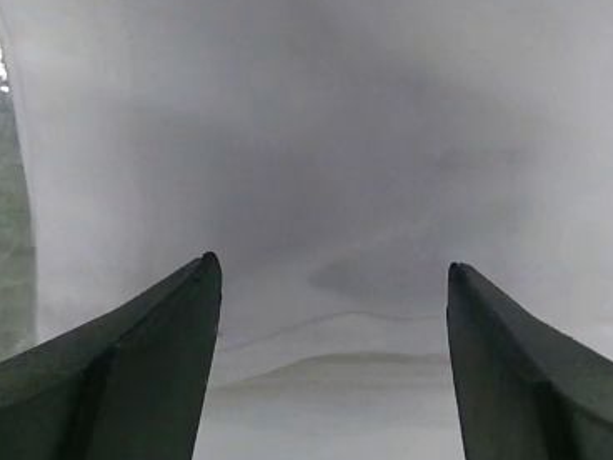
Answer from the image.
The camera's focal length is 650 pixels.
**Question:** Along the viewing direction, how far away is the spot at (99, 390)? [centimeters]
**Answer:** Approximately 9 cm.

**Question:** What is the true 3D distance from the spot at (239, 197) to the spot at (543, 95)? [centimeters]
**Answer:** Approximately 9 cm.

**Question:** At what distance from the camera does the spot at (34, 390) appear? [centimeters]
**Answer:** Approximately 8 cm.

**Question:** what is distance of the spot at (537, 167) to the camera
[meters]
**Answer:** Approximately 0.18 m.

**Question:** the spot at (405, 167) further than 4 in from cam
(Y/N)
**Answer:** Y.

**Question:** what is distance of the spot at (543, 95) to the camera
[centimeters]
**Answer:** Approximately 17 cm.

